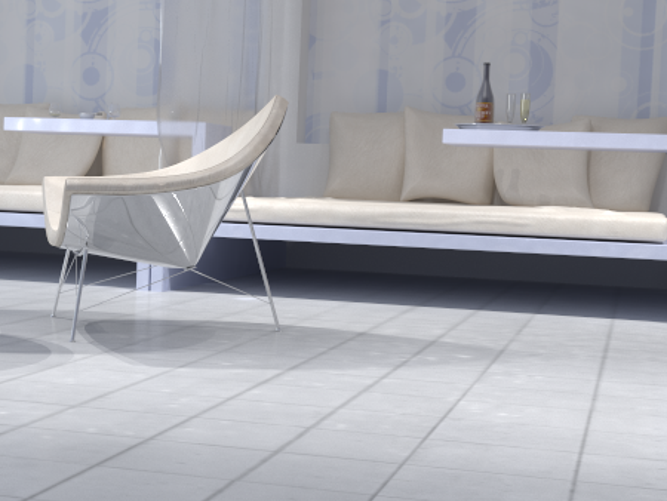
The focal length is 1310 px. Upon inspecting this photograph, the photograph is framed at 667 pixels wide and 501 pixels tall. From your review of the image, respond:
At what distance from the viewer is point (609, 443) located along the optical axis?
2587mm

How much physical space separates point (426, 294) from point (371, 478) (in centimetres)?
382

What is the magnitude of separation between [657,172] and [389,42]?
1.67 meters

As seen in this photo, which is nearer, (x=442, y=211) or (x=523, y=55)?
(x=442, y=211)

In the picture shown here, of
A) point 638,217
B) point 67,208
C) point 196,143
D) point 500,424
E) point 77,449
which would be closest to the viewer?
point 77,449

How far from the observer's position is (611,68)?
7.21 m

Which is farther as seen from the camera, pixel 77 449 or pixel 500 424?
pixel 500 424

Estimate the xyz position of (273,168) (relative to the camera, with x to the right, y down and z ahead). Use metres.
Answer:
(-0.34, -0.46, 7.32)

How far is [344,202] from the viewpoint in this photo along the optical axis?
5730 mm

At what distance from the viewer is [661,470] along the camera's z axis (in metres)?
2.36

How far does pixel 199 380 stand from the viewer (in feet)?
10.3

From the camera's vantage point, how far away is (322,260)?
7406 millimetres

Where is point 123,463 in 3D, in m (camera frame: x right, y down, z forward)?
(-0.35, 0.36, 2.19)

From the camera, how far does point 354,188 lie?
7.17 m

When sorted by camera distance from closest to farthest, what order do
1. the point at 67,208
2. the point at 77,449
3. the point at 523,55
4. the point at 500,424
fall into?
the point at 77,449 < the point at 500,424 < the point at 67,208 < the point at 523,55

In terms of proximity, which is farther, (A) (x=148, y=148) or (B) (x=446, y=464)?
(A) (x=148, y=148)

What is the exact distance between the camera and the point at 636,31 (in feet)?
23.5

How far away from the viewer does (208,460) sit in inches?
88.6

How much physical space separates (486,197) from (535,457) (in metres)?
4.72

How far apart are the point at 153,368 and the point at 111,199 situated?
0.59 m

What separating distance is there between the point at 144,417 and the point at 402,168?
15.2 ft

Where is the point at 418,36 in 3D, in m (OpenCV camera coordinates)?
(0.47, -1.20, 7.43)

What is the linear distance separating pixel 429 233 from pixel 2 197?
1.86 metres
